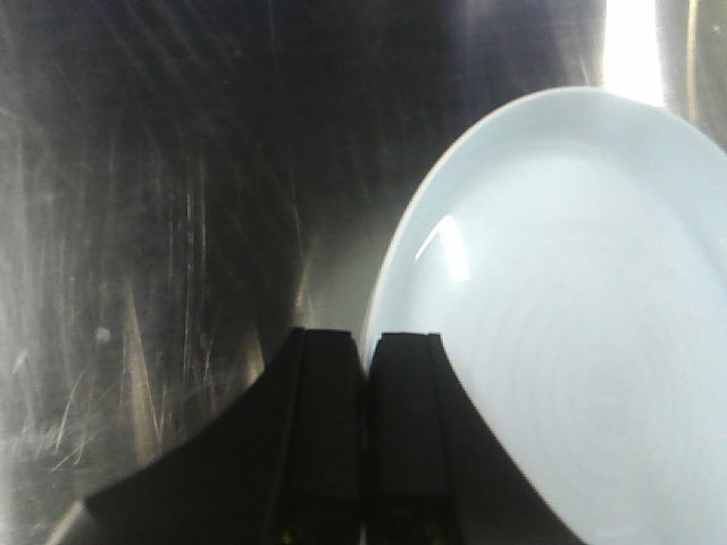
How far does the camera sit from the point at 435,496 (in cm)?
7.0

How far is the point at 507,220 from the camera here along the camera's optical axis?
0.161 metres

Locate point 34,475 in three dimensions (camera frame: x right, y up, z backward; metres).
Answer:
(-0.089, -0.066, -0.161)

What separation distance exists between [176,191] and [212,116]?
0.031 meters

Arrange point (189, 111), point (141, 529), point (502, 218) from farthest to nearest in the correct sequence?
1. point (189, 111)
2. point (502, 218)
3. point (141, 529)

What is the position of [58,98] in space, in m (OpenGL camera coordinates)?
(-0.097, 0.049, -0.191)

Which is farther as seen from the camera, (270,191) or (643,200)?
(270,191)

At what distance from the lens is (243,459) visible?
0.071 m

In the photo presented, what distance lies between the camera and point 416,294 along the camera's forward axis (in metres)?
0.150

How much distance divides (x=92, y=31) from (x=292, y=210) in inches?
3.65

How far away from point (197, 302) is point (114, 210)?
41mm

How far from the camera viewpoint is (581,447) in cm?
15.6

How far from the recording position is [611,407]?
0.161 meters

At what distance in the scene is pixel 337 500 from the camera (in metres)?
0.072

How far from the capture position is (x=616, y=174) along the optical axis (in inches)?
6.95

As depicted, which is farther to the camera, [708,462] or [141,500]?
[708,462]

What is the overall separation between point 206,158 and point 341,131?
53 mm

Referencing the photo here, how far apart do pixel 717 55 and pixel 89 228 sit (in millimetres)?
251

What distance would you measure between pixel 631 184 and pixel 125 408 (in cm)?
17.0

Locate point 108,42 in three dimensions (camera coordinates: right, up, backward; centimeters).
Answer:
(-8.4, 7.0, -19.9)

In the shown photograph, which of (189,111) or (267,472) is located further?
(189,111)

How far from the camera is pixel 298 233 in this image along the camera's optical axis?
204 millimetres

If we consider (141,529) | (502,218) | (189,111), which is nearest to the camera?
(141,529)
